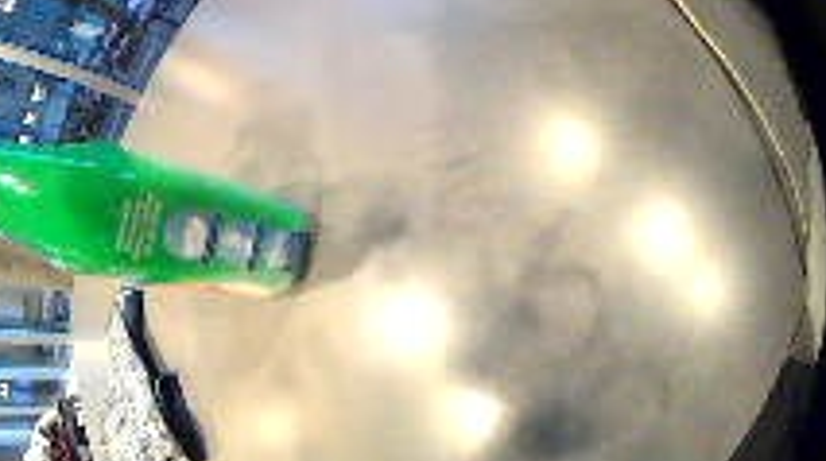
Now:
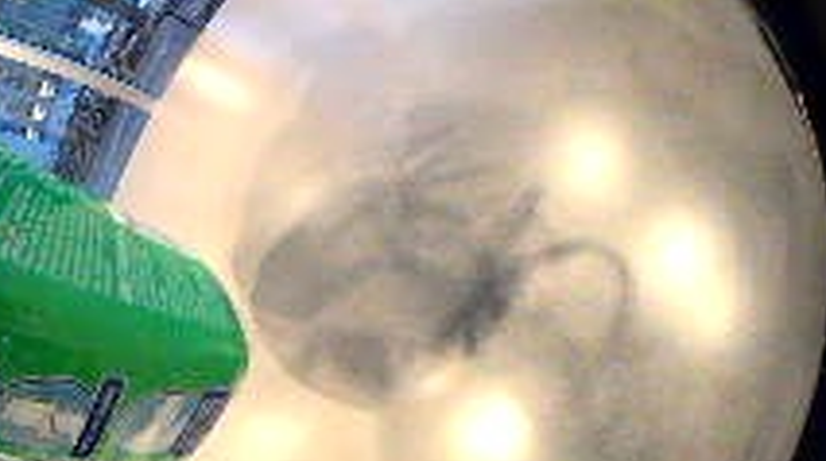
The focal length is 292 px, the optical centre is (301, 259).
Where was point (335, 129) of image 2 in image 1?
[232, 84]
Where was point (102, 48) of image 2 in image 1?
[94, 50]
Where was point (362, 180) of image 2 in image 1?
[238, 103]
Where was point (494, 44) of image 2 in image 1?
[302, 22]
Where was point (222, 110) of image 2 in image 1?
[184, 87]
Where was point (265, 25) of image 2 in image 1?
[211, 30]
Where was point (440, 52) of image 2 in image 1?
[279, 34]
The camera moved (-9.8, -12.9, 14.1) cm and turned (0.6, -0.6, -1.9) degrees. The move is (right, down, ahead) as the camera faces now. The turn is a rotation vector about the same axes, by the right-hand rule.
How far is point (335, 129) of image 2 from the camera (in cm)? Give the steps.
Same point in image 1: (232, 84)
Lens distortion: too large to triangulate
Estimated depth ≈ 18.5 cm
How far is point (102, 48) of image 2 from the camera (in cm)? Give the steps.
Same point in image 1: (94, 50)
Lens distortion: too large to triangulate
Estimated depth ≈ 272.5 cm
